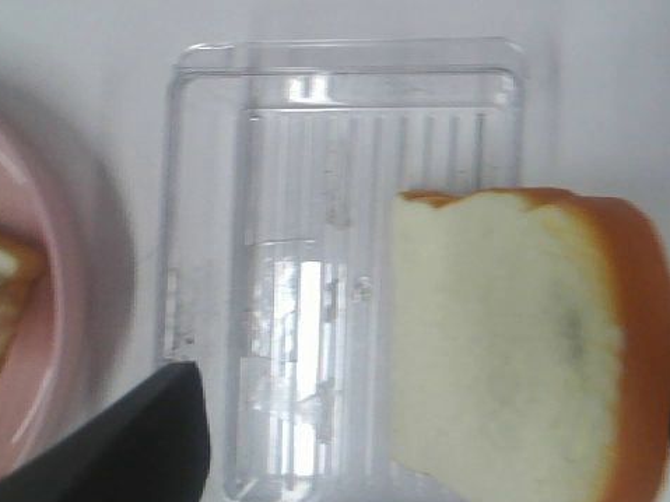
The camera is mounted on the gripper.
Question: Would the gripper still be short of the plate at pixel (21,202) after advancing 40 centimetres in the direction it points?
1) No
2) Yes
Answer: 1)

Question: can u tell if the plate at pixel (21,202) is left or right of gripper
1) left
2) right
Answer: 1)

